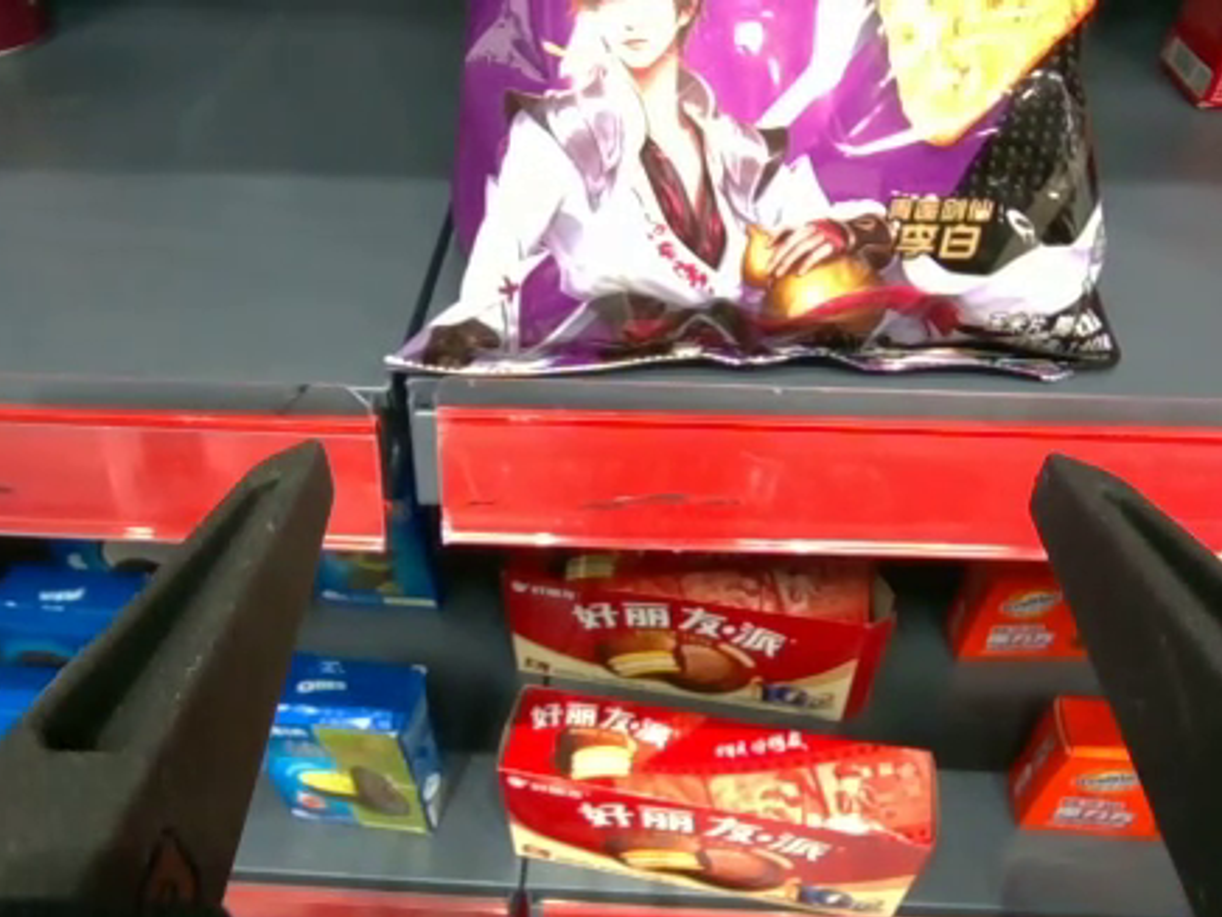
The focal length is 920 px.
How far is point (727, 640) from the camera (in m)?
0.56
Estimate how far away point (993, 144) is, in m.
0.21
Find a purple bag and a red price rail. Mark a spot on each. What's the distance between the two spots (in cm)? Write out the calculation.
Purple bag: pixel (769, 183), depth ≈ 20.7 cm
Red price rail: pixel (856, 480), depth ≈ 24.8 cm
Gap across the image ≈ 7.2 cm
Depth gap = 24.8 - 20.7 = 4.1 cm
Total distance = √(gap across the image² + depth gap²) = √(7.2² + 4.1²) = 8.3 cm
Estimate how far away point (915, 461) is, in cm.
24.6
